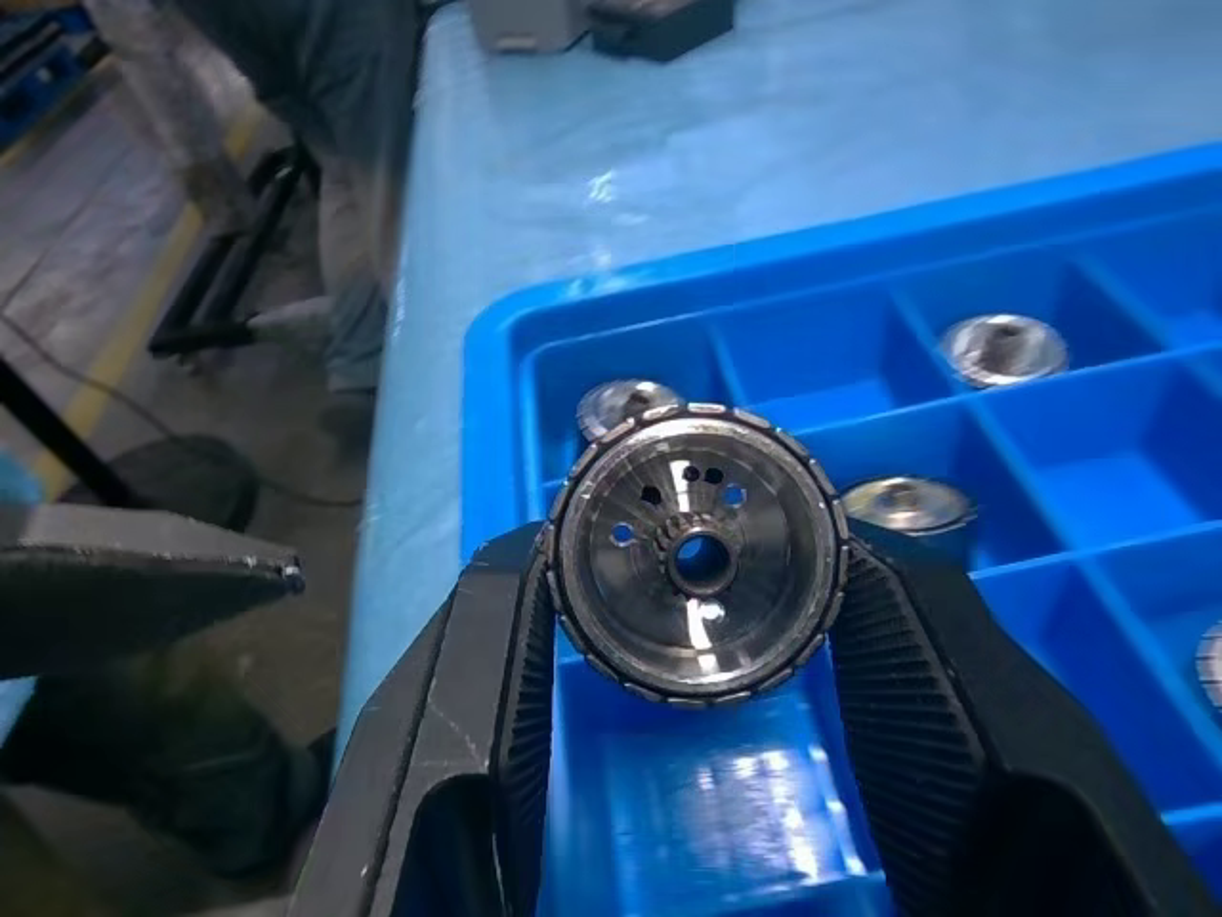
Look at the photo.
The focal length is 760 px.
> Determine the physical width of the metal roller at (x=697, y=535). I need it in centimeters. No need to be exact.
Something like 3 cm.
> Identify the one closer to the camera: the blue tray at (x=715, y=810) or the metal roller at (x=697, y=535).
Closer: the metal roller
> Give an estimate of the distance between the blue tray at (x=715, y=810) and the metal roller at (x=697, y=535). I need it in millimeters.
Around 105 mm.
